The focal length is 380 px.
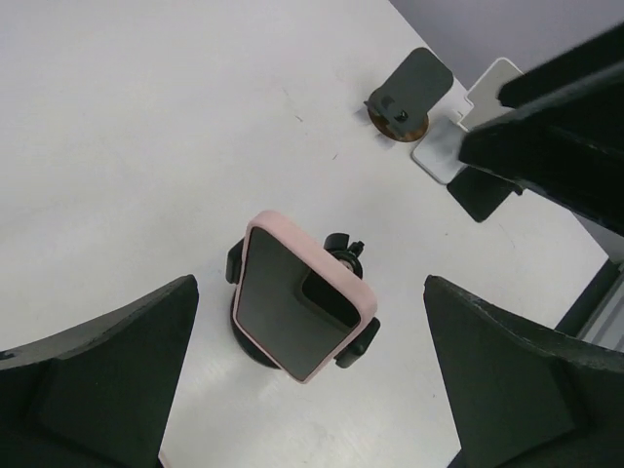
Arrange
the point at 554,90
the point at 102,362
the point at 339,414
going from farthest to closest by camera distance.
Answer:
1. the point at 339,414
2. the point at 554,90
3. the point at 102,362

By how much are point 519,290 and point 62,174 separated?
54.7cm

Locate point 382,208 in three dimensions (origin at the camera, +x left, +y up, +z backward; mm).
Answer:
(-85, 40, -478)

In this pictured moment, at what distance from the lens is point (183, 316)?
13.4 cm

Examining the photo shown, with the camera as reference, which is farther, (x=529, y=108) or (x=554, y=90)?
(x=554, y=90)

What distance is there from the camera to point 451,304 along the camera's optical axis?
12.0cm

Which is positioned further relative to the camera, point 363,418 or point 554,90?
point 363,418

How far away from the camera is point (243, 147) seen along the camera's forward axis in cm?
45.0

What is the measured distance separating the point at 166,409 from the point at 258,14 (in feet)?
1.830

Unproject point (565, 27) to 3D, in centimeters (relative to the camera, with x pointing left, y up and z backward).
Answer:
(-34.3, 29.0, -51.6)

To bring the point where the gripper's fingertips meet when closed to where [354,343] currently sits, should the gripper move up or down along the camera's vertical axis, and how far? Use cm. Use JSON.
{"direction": "down", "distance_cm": 3.7}

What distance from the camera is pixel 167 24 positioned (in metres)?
0.481

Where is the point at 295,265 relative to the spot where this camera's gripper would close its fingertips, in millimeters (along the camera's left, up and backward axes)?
(7, 5, -33)

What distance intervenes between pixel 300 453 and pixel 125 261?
0.246 meters

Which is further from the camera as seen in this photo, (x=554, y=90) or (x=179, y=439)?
(x=179, y=439)

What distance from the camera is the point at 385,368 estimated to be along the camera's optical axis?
406 mm

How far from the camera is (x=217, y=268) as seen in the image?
392 mm

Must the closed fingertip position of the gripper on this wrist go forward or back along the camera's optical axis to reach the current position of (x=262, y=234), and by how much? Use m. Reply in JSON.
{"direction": "forward", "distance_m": 0.033}

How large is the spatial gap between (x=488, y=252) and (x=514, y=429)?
46.0 centimetres

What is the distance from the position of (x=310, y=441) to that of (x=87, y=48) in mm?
492

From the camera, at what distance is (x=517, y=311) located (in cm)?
48.2

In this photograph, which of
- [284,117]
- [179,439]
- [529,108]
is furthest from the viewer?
[284,117]

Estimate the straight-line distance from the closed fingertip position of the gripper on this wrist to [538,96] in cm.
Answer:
17.3

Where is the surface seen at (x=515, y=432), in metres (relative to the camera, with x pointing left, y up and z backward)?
(-0.044, -0.042, -0.083)

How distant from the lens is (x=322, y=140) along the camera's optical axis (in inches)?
19.19

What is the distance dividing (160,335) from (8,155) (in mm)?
377

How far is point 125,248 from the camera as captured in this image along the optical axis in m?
0.372
